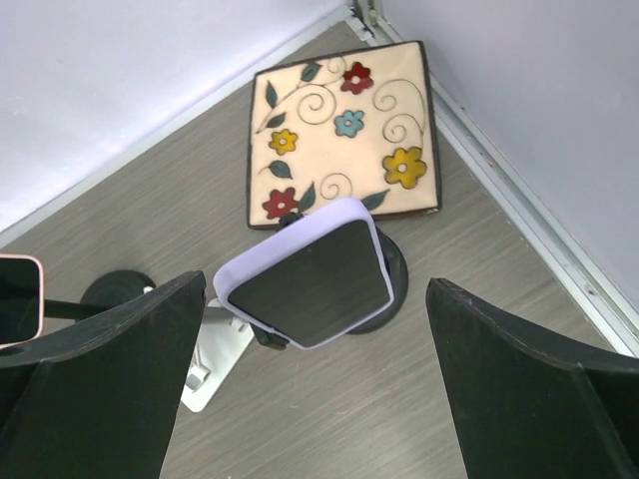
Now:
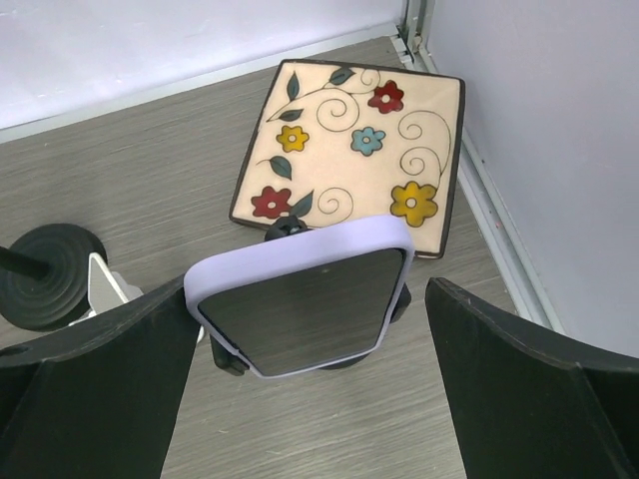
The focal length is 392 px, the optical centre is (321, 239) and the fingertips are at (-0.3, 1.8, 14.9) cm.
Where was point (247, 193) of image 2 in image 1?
[257, 201]
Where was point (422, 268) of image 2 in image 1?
[428, 223]
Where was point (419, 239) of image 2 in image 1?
[417, 199]
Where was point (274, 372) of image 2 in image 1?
[312, 342]
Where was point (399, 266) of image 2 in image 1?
[369, 235]
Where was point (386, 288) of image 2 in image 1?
[372, 253]
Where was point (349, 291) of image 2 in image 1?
[342, 260]
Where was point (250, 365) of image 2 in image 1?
[289, 339]
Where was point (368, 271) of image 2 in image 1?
[350, 243]
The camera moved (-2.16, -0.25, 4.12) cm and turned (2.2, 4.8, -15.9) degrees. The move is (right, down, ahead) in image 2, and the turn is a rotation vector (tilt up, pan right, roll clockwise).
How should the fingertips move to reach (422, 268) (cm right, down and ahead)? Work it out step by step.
In image 1: (428, 223)
Lens distortion: small
Without the rotation = (428, 223) rotated by (-2.2, -4.8, 15.9) degrees = (392, 263)
Shift in x = 392 - 422 = -30 px
Pixels from centre = 392 - 321 = 71 px
Depth = (focal length × move right - pixels from centre × move ahead) / shift = (392 × (-2.16) - 71 × 4.12) / (-30) = (-846.72 - 292.52) / (-30) = -1139.24 / (-30) = 38.0 cm
Right of the camera = (x - centre x) × depth / focal length = (422 - 321) × 38.0 / 392 = 9.8 cm
Down from the camera = (y - centre y) × depth / focal length = (268 - 239) × 38.0 / 392 = 2.8 cm
From the fingertips = (right, down, depth) - fingertips = (9.8, 2.8, 38.0) - (-0.3, 1.8, 14.9) = (10.1, 1.0, 23.1) cm
If I closed now, would that point be between the fingertips? no
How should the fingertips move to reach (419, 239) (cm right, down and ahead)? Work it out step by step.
In image 1: (417, 199)
Lens distortion: small
Without the rotation = (417, 199) rotated by (-2.2, -4.8, 15.9) degrees = (388, 237)
Shift in x = 388 - 419 = -31 px
Pixels from centre = 388 - 321 = 67 px
Depth = (focal length × move right - pixels from centre × move ahead) / shift = (392 × (-2.16) - 67 × 4.12) / (-31) = (-846.72 - 276.04) / (-31) = -1122.76 / (-31) = 36.2 cm
Right of the camera = (x - centre x) × depth / focal length = (419 - 321) × 36.2 / 392 = 9.1 cm
Down from the camera = (y - centre y) × depth / focal length = (239 - 239) × 36.2 / 392 = 0.0 cm
From the fingertips = (right, down, depth) - fingertips = (9.1, 0.0, 36.2) - (-0.3, 1.8, 14.9) = (9.4, -1.8, 21.3) cm
If I closed now, would that point be between the fingertips? no
